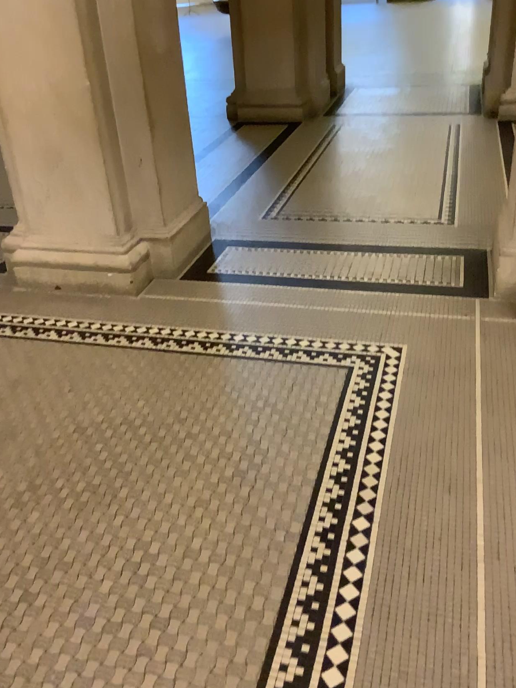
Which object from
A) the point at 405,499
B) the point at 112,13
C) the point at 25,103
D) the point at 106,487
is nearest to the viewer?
the point at 405,499

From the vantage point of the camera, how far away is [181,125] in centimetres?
368

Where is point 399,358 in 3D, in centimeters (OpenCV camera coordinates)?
(59, 6, 277)

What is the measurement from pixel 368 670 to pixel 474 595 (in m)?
0.36

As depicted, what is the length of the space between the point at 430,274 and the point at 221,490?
6.04 feet

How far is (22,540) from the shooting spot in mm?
2042

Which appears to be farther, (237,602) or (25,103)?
(25,103)

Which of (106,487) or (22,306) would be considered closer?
(106,487)

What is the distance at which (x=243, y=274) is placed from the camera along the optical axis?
11.9 feet

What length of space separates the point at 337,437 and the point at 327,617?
29.4 inches

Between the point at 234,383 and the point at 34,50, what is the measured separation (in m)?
1.83

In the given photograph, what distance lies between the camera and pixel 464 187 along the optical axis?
15.0 feet

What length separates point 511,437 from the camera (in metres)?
2.31

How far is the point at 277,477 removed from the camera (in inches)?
87.3

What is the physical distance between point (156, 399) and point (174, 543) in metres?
0.78

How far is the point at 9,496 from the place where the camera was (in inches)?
87.1

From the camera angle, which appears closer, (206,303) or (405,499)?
(405,499)

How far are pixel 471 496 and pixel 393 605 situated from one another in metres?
0.49

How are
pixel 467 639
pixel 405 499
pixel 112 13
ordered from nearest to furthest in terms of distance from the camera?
pixel 467 639 < pixel 405 499 < pixel 112 13

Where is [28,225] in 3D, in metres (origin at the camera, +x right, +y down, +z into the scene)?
(-1.24, -0.64, 3.57)

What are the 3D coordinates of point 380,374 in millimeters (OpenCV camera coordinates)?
(498, 125, 2685)

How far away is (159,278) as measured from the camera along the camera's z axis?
11.9 feet

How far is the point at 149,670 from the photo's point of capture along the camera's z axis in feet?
5.39
